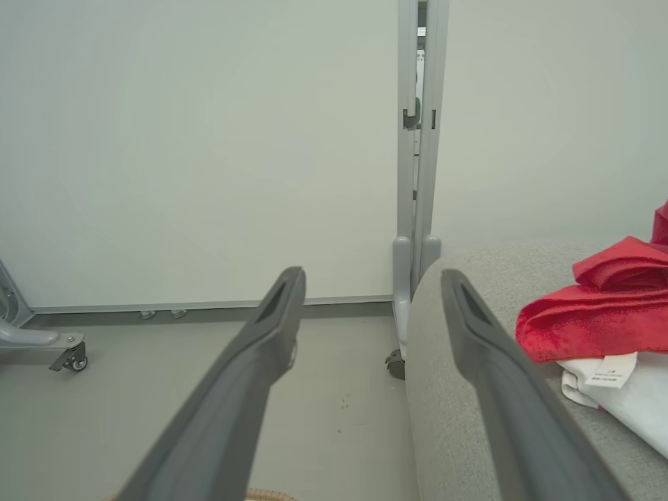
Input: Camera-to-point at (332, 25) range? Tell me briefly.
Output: Roughly 58.5cm.
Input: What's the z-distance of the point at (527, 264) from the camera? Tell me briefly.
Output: 40.4cm or so.
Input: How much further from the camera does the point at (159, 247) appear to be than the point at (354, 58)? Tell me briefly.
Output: 20.3cm, approximately.
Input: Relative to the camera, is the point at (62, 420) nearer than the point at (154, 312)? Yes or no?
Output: Yes
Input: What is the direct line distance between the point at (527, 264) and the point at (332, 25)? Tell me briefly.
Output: roughly 50.6cm
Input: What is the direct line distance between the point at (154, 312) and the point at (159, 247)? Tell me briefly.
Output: My estimate is 26.7cm.
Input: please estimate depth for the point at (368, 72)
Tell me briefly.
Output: About 61.6cm from the camera.
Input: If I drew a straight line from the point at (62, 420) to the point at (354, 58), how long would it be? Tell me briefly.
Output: They're about 89.9cm apart.
